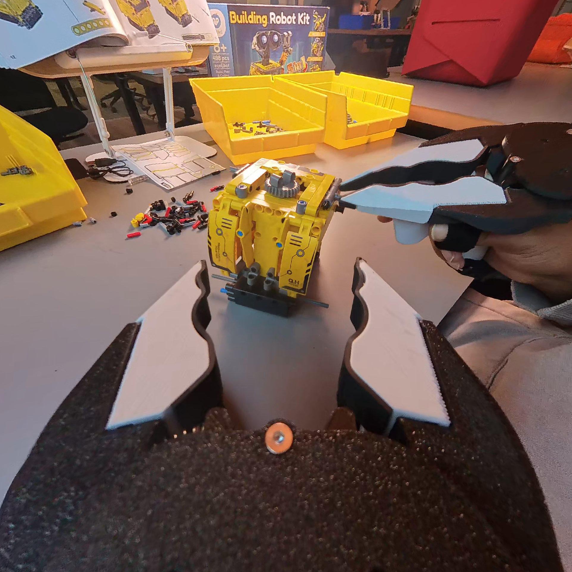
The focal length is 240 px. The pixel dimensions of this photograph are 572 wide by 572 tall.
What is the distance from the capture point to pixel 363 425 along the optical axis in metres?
0.073

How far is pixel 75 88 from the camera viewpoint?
133.70 inches

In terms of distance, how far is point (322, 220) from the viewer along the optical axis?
17.6 cm

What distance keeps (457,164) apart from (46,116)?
2.359 metres

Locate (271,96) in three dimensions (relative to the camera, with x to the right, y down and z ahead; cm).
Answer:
(-3.8, -50.9, 64.3)

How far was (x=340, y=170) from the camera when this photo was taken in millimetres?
478

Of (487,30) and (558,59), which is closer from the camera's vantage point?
(487,30)

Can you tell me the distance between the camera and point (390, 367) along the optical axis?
0.073 metres

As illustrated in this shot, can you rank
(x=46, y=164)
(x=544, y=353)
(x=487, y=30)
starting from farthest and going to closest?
(x=487, y=30) > (x=46, y=164) > (x=544, y=353)

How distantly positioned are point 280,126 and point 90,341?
0.661 metres

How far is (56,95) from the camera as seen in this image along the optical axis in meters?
2.242

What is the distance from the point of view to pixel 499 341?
8.36 inches

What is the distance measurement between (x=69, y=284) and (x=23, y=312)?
4.4cm

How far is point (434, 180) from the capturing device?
0.613 feet

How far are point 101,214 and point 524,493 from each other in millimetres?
470

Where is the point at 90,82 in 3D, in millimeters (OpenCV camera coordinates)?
(-297, -310, 365)

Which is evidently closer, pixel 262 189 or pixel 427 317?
pixel 262 189

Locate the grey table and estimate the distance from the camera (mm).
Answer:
(92, 294), 255 mm

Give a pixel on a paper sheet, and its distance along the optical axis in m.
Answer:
(173,163), 0.471 m

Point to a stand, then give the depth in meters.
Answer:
(137, 60), 0.374 meters
